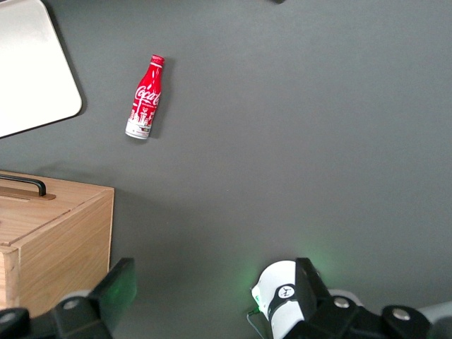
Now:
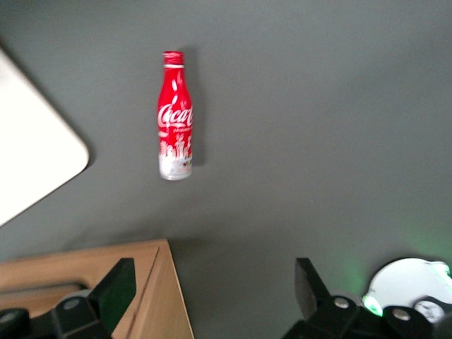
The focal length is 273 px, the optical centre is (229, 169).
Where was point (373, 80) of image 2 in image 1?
[284, 114]
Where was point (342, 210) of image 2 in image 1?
[248, 204]
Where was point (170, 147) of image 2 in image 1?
[136, 114]
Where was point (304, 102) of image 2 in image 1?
[235, 116]
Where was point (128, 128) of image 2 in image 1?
[114, 97]
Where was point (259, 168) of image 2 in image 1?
[195, 153]
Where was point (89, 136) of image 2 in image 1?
[86, 94]
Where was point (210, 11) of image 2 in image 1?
[190, 41]
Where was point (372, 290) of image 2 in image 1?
[259, 281]
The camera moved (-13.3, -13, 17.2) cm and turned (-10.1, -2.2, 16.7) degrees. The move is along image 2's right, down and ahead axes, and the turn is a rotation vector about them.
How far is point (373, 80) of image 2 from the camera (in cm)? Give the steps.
Match in image 1: (284, 114)
Lens distortion: small
With the camera's turn undone = (284, 114) rotated by (10.1, 2.2, -16.7) degrees = (272, 45)
Shift in x = 272 - 373 = -101 px
Pixels from centre = 272 - 229 = 43 px
Depth = (focal length × move right - pixels from centre × move ahead) / shift = (273 × (-13.3) - 43 × 17.2) / (-101) = (-3630.9 - 739.6) / (-101) = -4370.5 / (-101) = 43.3 cm
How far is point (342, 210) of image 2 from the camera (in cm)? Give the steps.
Match in image 1: (248, 204)
Lens distortion: small
With the camera's turn undone = (248, 204) rotated by (10.1, 2.2, -16.7) degrees = (261, 148)
Shift in x = 261 - 342 = -81 px
Pixels from centre = 261 - 229 = 32 px
Depth = (focal length × move right - pixels from centre × move ahead) / shift = (273 × (-13.3) - 32 × 17.2) / (-81) = (-3630.9 - 550.4) / (-81) = -4181.3 / (-81) = 51.6 cm
